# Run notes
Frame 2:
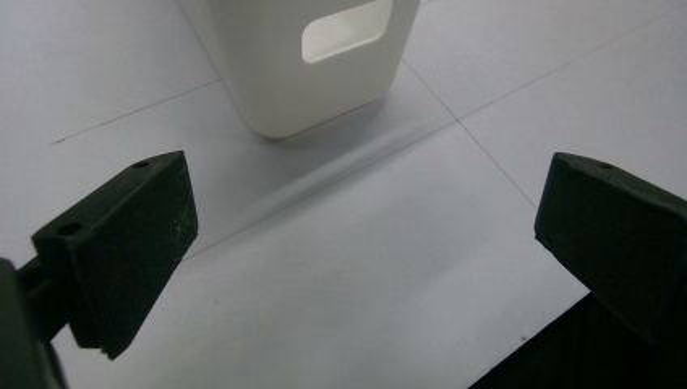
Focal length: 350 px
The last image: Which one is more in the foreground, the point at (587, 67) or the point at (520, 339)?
The point at (520, 339).

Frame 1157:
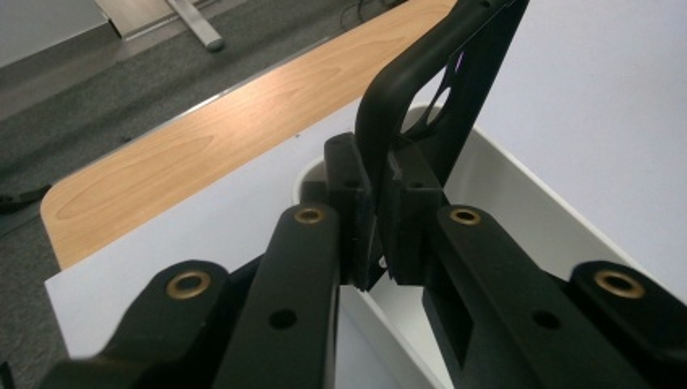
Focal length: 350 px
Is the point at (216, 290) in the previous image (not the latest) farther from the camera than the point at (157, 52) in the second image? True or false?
False.

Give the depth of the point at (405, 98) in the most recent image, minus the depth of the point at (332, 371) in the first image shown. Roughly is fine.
-5 centimeters.

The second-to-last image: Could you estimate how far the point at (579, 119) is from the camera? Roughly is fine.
21 centimeters.

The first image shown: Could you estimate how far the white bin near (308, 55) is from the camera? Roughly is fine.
14 centimeters.

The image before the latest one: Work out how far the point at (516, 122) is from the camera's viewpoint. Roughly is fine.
21 centimeters.

